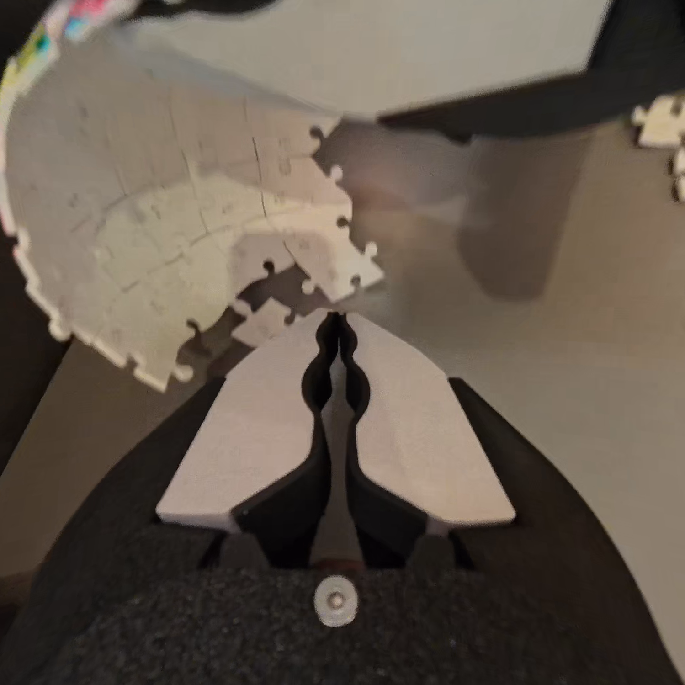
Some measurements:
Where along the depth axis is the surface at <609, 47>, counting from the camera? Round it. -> Approx. 7 centimetres
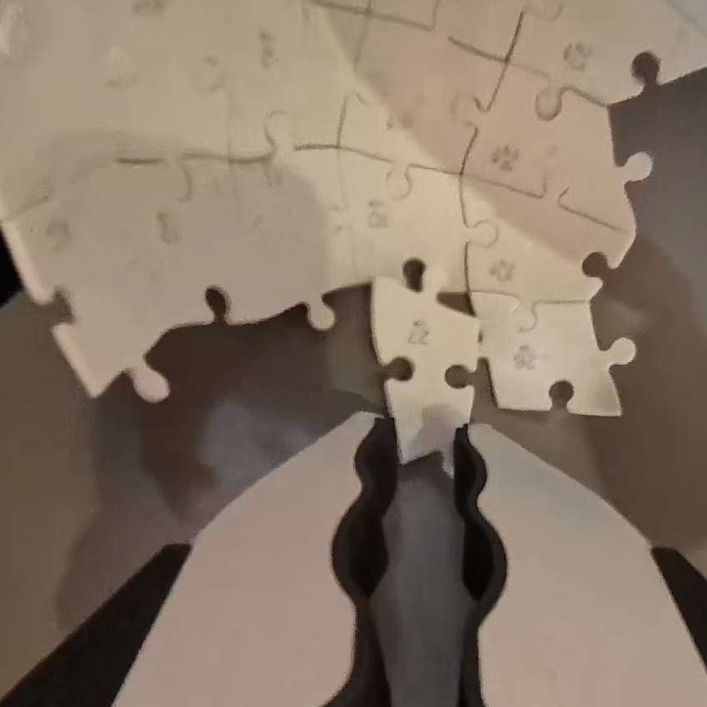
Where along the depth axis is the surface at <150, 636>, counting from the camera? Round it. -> Approx. 8 centimetres
